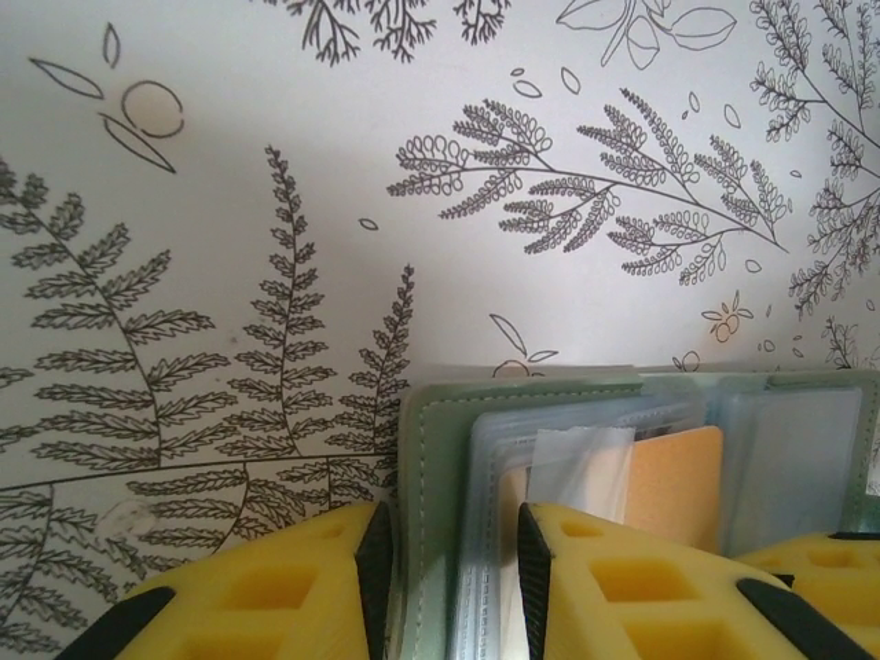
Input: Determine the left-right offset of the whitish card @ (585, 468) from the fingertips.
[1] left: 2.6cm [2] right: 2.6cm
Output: 2
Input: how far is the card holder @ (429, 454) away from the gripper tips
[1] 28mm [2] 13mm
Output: 2
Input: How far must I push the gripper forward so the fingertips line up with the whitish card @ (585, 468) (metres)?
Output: 0.016m.
